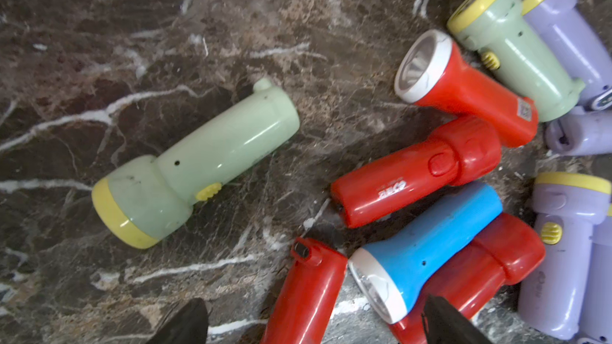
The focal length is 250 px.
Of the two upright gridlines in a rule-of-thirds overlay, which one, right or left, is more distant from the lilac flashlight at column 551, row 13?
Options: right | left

left

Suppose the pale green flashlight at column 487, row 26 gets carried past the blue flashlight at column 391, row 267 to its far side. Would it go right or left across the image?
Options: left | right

left

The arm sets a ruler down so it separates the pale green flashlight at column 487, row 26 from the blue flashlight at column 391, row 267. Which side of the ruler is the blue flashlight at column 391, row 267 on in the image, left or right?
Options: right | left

left

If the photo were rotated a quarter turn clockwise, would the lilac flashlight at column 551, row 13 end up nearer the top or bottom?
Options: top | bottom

bottom

